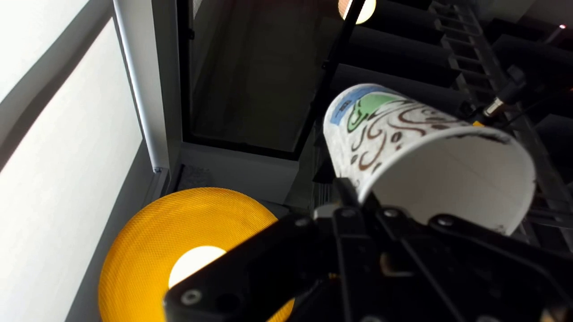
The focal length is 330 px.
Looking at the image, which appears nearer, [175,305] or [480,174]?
[175,305]

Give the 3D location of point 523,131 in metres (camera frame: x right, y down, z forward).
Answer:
(1.709, -0.222, 2.401)

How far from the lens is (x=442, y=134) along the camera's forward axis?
13.5 cm

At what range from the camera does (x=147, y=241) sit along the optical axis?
857mm

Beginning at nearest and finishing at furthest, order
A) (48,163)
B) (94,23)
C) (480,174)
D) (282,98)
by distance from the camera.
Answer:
1. (480,174)
2. (48,163)
3. (94,23)
4. (282,98)

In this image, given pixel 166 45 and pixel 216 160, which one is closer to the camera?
pixel 166 45

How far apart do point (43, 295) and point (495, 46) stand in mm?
3626

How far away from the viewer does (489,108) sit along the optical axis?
0.395 meters

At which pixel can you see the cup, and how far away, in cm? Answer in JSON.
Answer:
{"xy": [380, 129], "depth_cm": 15.7}

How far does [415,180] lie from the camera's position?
0.211 metres

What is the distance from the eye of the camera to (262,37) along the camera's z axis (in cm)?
143.6

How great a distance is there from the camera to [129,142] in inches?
46.78

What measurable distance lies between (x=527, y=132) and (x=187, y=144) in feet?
7.718

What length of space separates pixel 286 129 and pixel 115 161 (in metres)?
0.852

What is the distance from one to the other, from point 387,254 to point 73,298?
1151 mm

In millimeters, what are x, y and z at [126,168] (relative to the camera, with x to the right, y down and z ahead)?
(-595, 23, 1201)

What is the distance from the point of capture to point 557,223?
80.30 inches

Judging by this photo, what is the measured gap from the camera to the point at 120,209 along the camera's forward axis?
1208 millimetres
